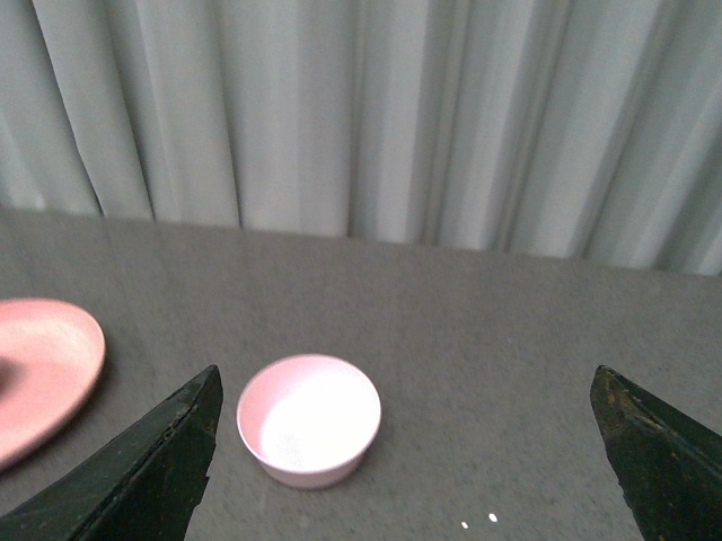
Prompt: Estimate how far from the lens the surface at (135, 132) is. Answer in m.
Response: Around 0.659m.

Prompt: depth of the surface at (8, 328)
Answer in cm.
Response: Estimated at 50.0cm.

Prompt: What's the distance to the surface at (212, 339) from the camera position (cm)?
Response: Roughly 51.1cm from the viewpoint.

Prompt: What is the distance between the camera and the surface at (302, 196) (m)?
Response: Somewhere near 0.679m.

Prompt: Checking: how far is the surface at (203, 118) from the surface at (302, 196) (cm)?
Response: The distance is about 17.3cm.

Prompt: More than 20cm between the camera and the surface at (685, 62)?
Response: yes

